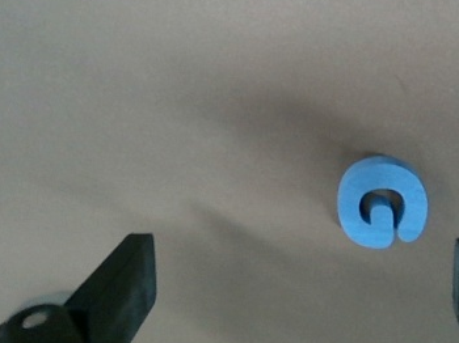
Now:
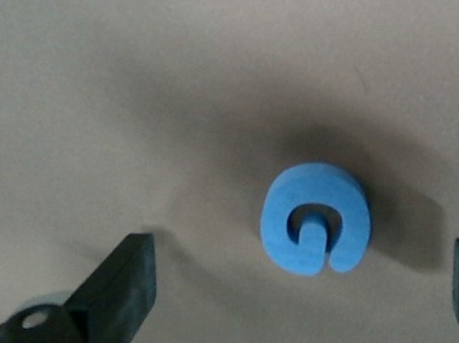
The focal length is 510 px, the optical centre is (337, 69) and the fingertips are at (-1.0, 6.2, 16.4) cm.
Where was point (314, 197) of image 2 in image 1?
[378, 184]
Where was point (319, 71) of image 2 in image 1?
[365, 82]
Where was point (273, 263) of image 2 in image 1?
[352, 242]
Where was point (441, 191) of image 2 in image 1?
out of view
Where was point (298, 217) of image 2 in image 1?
[368, 202]
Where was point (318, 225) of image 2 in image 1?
[384, 206]
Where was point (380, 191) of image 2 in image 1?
[430, 169]
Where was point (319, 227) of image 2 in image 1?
[386, 207]
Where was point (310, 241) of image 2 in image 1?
[380, 220]
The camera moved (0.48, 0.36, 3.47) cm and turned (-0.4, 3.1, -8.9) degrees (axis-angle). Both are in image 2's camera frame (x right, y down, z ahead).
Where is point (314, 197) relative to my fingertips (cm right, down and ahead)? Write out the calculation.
Match in image 1: (378, 184)
Lens distortion: small
Without the rotation = (378, 184) rotated by (0.4, -3.1, 8.9) degrees = (332, 183)
Parallax in x = 332 - 314 = 18 px
Pixels from centre = 332 - 337 = -5 px
Depth = (focal length · move right - pixels from centre · move ahead) / parallax = (510 · 0.48 - (-5) · 3.47) / 18 = (244.8 - (-17.35)) / 18 = 262.15 / 18 = 14.6 cm
Right of the camera = (x - centre x) · depth / focal length = (314 - 337) · 14.6 / 510 = -0.7 cm
Down from the camera = (y - centre y) · depth / focal length = (197 - 69) · 14.6 / 510 = 3.7 cm
From the fingertips = (right, down, depth) - fingertips = (-0.7, 3.7, 14.6) - (-1.0, 6.2, 16.4) = (0.3, -2.5, -1.8) cm
Is that point where the fingertips would close? no
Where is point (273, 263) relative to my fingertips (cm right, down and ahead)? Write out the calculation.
Match in image 1: (352, 242)
Lens distortion: small
Without the rotation = (352, 242) rotated by (0.4, -3.1, 8.9) degrees = (298, 236)
Parallax in y = 236 - 263 = -27 px
Pixels from centre = 236 - 69 = 167 px
Depth = (focal length · move down - pixels from centre · move ahead) / parallax = (510 · 0.36 - 167 · 3.47) / (-27) = (183.6 - 579.49) / (-27) = -395.89 / (-27) = 14.7 cm
Right of the camera = (x - centre x) · depth / focal length = (273 - 337) · 14.7 / 510 = -1.8 cm
Down from the camera = (y - centre y) · depth / focal length = (263 - 69) · 14.7 / 510 = 5.6 cm
From the fingertips = (right, down, depth) - fingertips = (-1.8, 5.6, 14.7) - (-1.0, 6.2, 16.4) = (-0.8, -0.6, -1.7) cm
Is that point where the fingertips would close? yes
